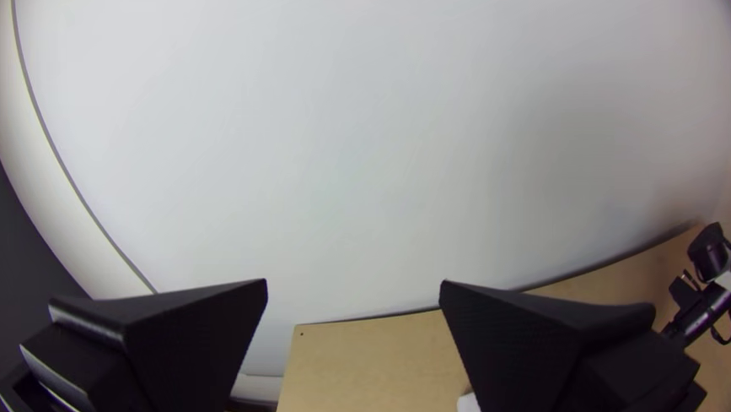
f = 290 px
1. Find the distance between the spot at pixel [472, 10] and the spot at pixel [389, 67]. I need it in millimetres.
130 millimetres
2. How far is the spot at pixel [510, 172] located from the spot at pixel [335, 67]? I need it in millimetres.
287 millimetres
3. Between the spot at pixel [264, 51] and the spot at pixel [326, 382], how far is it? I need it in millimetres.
565 millimetres
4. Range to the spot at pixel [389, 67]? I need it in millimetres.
325 millimetres
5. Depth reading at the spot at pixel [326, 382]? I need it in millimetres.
485 millimetres
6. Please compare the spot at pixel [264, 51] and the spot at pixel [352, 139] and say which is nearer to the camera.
The spot at pixel [264, 51]
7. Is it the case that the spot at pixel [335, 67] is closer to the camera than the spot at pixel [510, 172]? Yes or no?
Yes
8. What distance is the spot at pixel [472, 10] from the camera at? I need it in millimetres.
273 millimetres
